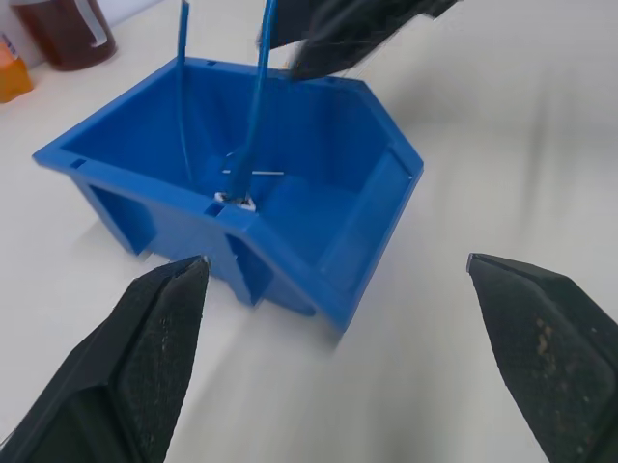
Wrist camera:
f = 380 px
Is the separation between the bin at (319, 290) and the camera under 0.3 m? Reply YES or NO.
YES

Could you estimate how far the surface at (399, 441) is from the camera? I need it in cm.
16.3 cm

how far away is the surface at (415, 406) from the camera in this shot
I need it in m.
0.172 m

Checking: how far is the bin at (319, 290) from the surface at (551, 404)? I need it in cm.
10.2 cm

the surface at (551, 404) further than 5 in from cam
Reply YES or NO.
NO

